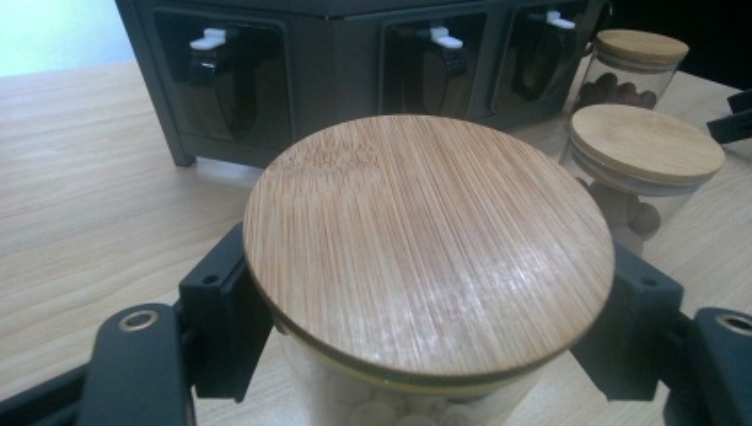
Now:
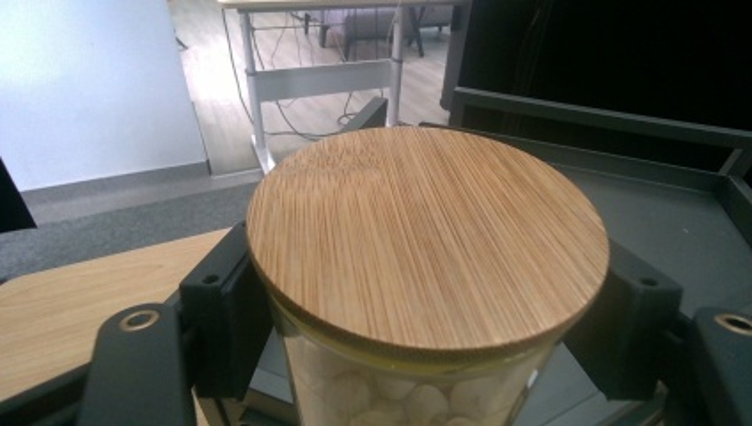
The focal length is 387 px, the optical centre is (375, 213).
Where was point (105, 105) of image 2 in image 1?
[48, 36]
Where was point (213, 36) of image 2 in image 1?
out of view
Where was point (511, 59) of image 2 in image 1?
out of view
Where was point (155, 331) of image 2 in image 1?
on the gripper
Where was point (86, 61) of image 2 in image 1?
out of view
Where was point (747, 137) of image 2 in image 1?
out of view
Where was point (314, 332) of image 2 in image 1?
on the gripper
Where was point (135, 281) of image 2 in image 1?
[87, 81]
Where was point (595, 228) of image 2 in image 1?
on the gripper
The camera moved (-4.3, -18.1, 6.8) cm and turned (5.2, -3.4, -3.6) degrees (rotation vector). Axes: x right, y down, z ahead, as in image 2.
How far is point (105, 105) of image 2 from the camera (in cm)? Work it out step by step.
Same point in image 1: (48, 36)
Lens distortion: small
Without the rotation = (48, 36) rotated by (-5.2, 3.4, 3.6) degrees = (106, 66)
Shift in y = 66 − 105 = -39 px
Pixels from centre = 66 − 213 = -147 px
Depth = (focal length × move down − pixels from centre × move ahead) / shift = (387 × (-18.1) − (-147) × 6.8) / (-39) = (-7004.7 − (-999.6)) / (-39) = -6005.1 / (-39) = 154.0 cm
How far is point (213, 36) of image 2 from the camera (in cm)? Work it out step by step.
Same point in image 1: out of view, so can't triangulate
Depth by eye ≈ 298.5 cm
